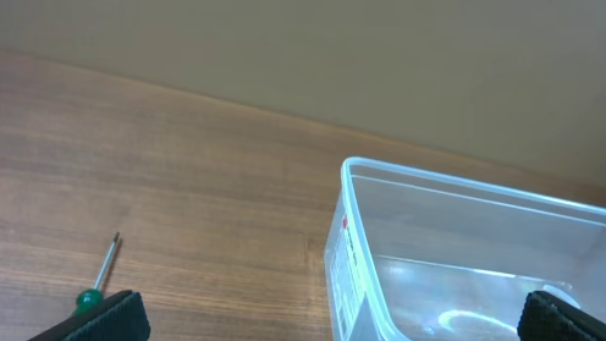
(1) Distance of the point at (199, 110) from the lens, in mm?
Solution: It's 552 millimetres away.
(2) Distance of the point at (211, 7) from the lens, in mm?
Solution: It's 538 millimetres away.
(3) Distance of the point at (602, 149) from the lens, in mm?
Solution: It's 672 millimetres away.
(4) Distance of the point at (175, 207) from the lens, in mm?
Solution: It's 375 millimetres away.
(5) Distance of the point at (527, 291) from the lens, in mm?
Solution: It's 393 millimetres away.
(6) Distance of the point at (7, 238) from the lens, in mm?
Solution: It's 302 millimetres away.
